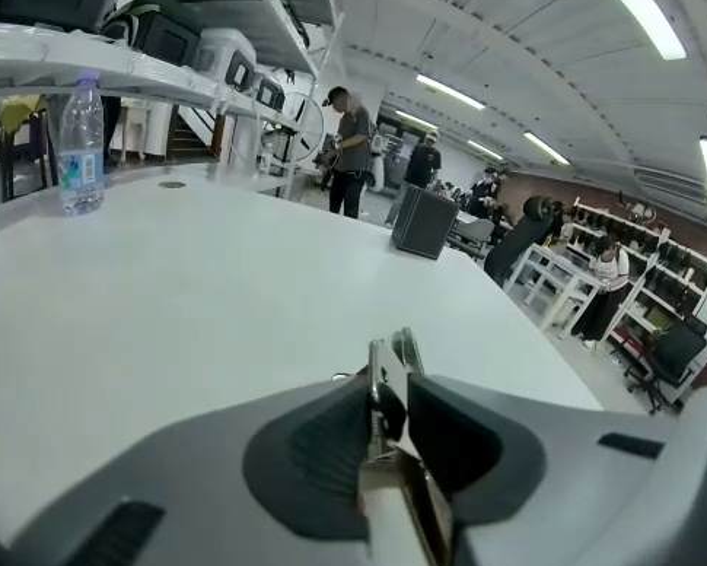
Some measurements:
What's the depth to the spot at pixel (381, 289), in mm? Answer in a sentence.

The spot at pixel (381, 289) has a depth from the camera of 270 mm.

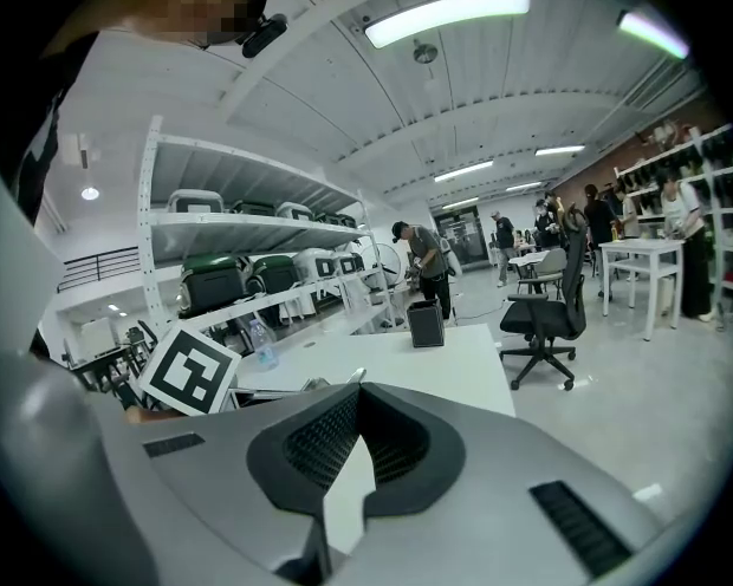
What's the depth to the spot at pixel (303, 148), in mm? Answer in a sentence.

The spot at pixel (303, 148) has a depth from the camera of 1827 mm.

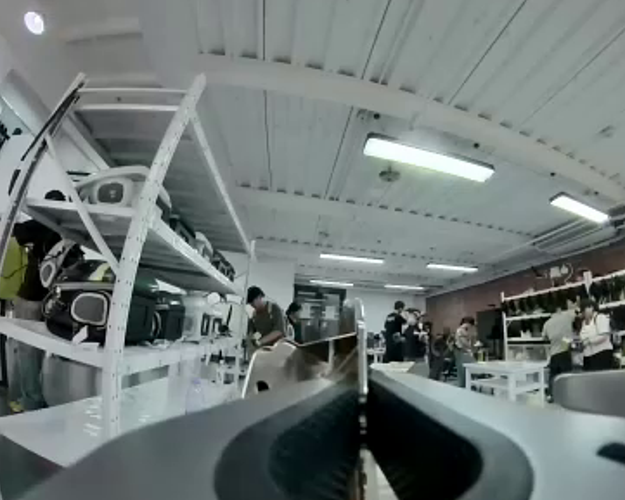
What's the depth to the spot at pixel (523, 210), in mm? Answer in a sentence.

The spot at pixel (523, 210) has a depth from the camera of 2871 mm.

